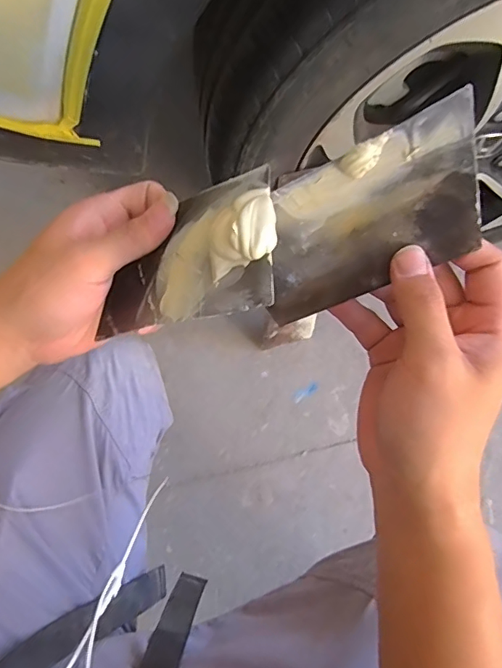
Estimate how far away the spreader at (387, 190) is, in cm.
25.7
